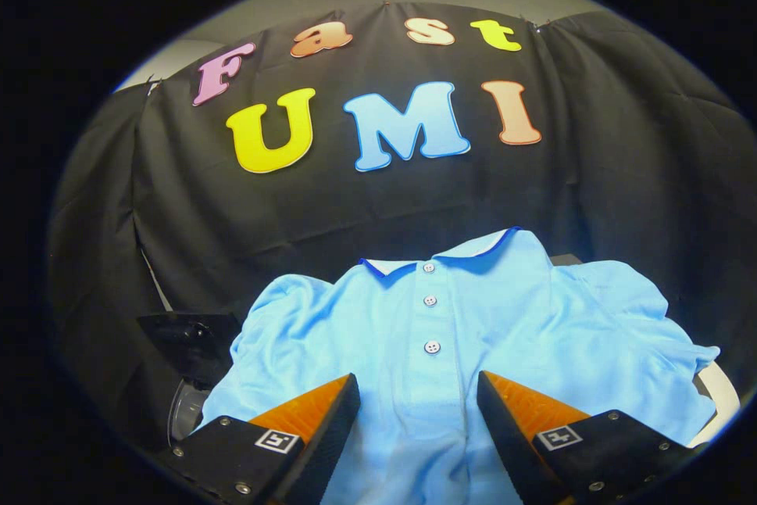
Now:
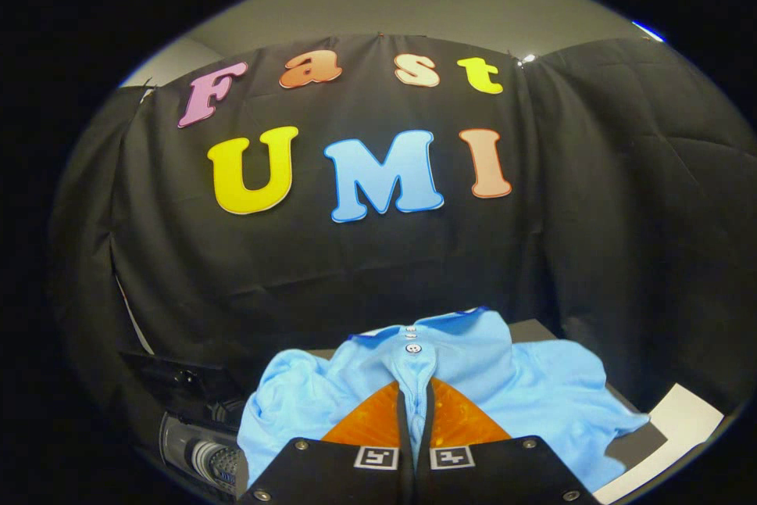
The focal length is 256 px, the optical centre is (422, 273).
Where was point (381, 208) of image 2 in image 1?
[405, 155]
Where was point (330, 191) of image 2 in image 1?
[352, 143]
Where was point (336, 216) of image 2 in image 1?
[359, 165]
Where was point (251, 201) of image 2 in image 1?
[273, 159]
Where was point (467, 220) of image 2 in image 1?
[496, 164]
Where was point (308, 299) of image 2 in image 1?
[335, 251]
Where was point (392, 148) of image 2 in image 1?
[412, 98]
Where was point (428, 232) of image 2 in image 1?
[456, 177]
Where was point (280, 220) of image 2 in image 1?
[303, 175]
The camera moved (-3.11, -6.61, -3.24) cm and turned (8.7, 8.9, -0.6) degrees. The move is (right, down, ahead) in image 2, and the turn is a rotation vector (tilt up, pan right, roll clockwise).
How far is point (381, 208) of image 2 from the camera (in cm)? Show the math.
Same point in image 1: (405, 155)
Lens distortion: too large to triangulate
Depth by eye ≈ 78.8 cm
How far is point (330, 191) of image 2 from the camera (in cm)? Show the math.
Same point in image 1: (352, 143)
Lens distortion: too large to triangulate
Depth by eye ≈ 73.9 cm
